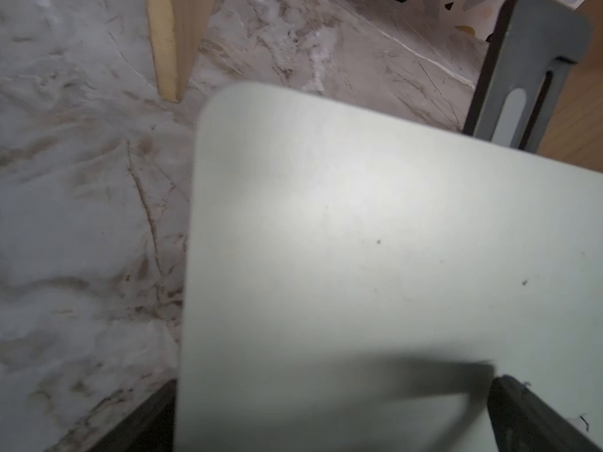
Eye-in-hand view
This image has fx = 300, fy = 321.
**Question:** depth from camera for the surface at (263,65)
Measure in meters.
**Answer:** 0.273 m

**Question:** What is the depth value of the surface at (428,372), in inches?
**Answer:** 3.2 in

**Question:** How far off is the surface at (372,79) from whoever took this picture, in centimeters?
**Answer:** 30.8 cm

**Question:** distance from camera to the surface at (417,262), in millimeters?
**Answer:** 73 mm

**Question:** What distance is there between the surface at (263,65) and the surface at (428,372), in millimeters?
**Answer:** 266 mm

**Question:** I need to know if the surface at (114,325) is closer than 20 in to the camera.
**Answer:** yes

